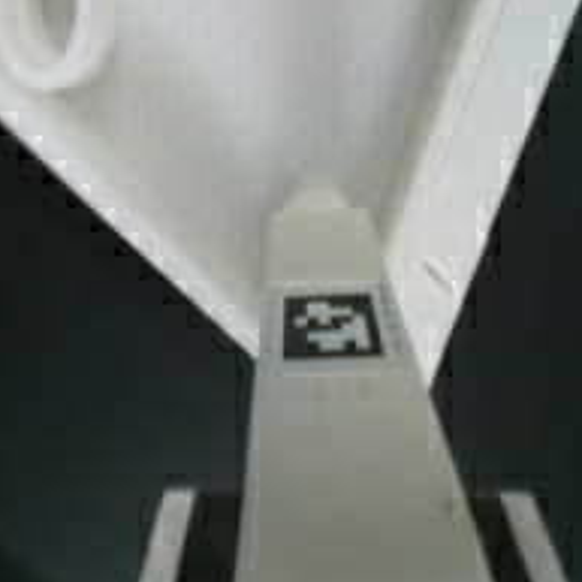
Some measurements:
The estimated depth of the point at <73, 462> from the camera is 203mm.
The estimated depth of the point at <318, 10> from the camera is 174mm.
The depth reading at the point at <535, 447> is 201mm.
